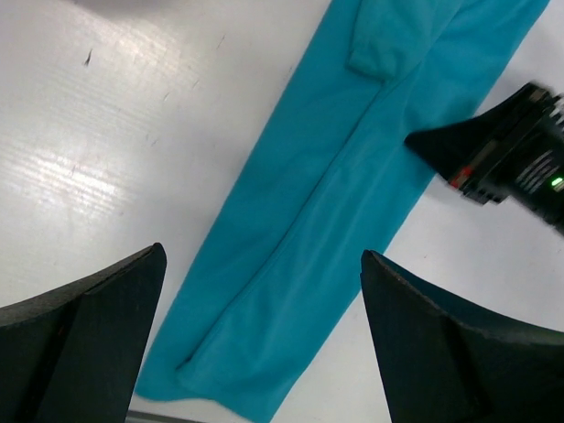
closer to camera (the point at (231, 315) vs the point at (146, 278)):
the point at (146, 278)
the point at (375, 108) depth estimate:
0.359 metres
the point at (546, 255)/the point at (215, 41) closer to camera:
the point at (215, 41)
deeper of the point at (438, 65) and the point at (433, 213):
the point at (433, 213)
